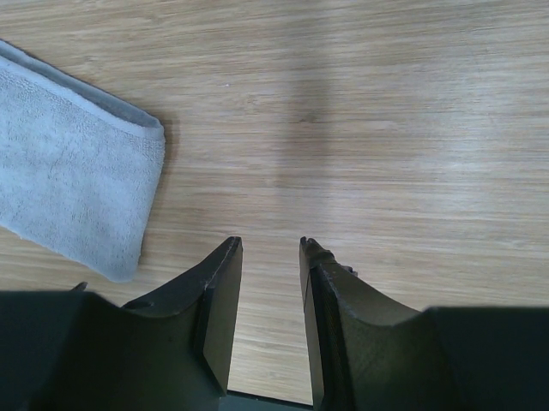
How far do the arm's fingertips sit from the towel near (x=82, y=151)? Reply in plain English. The gap between the jaw tips and the towel near (x=82, y=151) is about 6.2 in.
